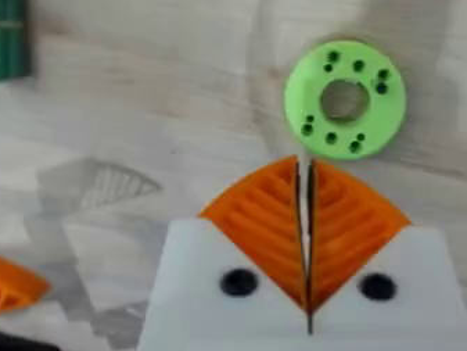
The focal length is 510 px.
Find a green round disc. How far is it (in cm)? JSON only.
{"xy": [342, 138], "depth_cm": 37.9}
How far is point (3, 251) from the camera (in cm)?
44.8
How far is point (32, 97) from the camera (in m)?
0.408
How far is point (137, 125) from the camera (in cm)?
40.8
